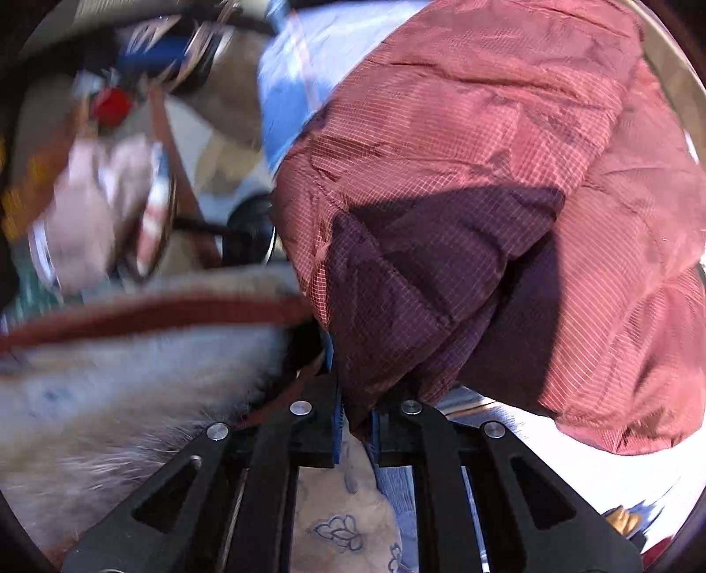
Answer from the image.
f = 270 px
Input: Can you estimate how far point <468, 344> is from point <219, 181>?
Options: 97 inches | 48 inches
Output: 48 inches
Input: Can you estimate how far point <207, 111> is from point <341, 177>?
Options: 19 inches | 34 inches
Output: 34 inches
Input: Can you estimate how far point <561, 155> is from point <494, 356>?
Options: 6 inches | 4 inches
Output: 4 inches
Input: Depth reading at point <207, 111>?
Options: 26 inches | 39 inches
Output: 26 inches
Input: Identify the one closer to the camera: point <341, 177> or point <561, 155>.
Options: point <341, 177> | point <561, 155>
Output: point <561, 155>
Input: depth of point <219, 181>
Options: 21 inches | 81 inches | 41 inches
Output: 41 inches
